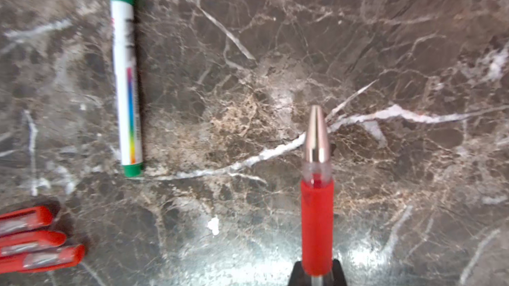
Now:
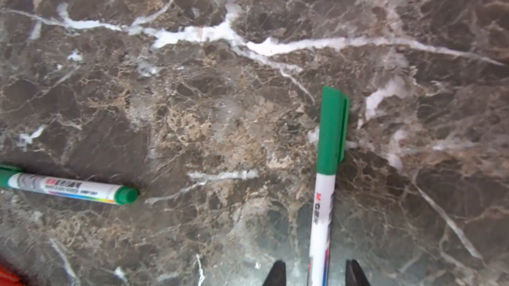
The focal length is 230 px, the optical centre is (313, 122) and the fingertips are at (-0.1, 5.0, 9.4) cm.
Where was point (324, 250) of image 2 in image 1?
[125, 68]
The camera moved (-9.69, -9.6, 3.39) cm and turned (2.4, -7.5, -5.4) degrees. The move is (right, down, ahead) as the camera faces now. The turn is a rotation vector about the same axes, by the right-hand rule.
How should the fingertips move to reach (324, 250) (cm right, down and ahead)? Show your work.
Match in image 1: (125, 68)
Lens distortion: small
With the camera's turn undone = (125, 68) rotated by (-2.4, 7.5, 5.4) degrees = (177, 68)
Shift in y = 68 − 250 = -182 px
Pixels from centre = 68 − 122 = -54 px
Depth = (focal length × move down − pixels from centre × move ahead) ÷ shift = (230 × (-9.6) − (-54) × 3.39) ÷ (-182) = (-2208 − (-183.06)) ÷ (-182) = -2024.94 ÷ (-182) = 11.1 cm
Right of the camera ≈ 0.5 cm
Down from the camera ≈ 5.7 cm
From the fingertips = (right, down, depth) − fingertips = (0.5, 5.7, 11.1) − (-0.1, 5.0, 9.4) = (0.6, 0.7, 1.7) cm
Between the fingers? maybe
